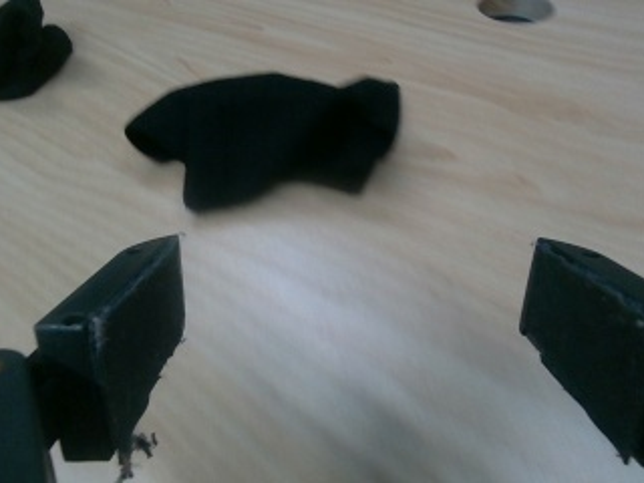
pixel column 107, row 153 range from camera (m) = 0.227
far object pixel column 91, row 91 vs pixel column 508, row 192 = pixel column 91, row 91
depth to pixel column 200, row 449 (m) = 0.134
less depth (pixel column 349, row 105 vs pixel column 484, row 67) = pixel column 349, row 105
depth to pixel column 508, row 166 (m) = 0.207
